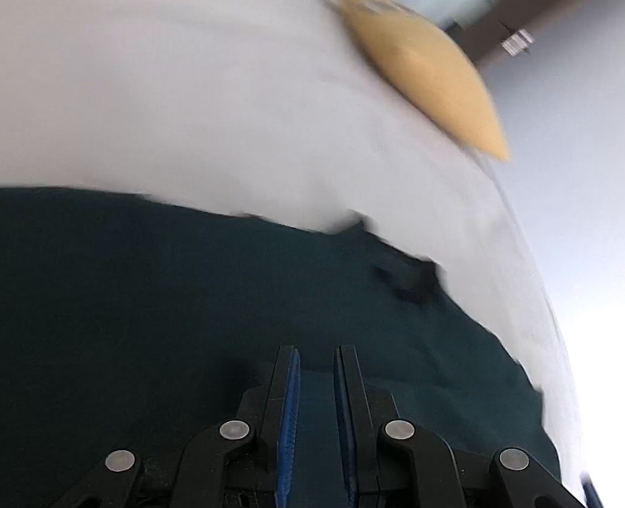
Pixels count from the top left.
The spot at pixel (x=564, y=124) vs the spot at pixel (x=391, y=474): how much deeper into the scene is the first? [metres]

Roughly 1.53 m.

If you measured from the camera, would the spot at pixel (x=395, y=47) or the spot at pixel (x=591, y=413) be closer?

The spot at pixel (x=395, y=47).

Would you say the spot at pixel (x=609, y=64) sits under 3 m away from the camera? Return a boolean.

True

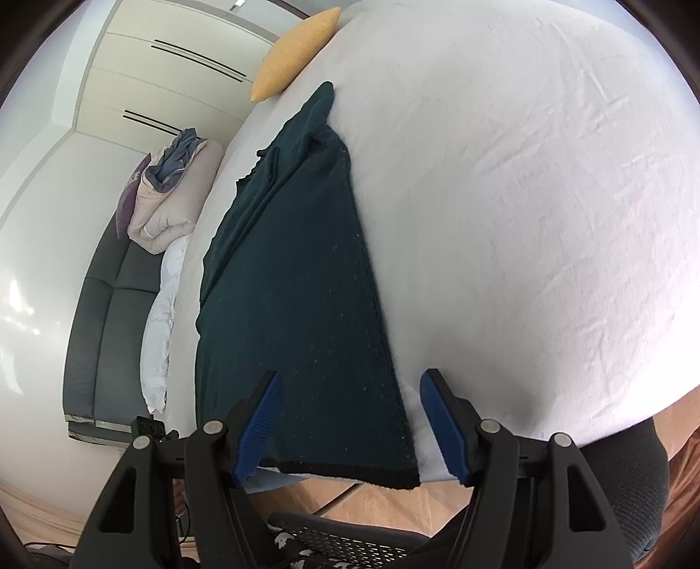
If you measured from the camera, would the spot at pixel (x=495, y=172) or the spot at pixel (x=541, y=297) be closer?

The spot at pixel (x=541, y=297).

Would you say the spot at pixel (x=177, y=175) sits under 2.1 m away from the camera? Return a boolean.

True

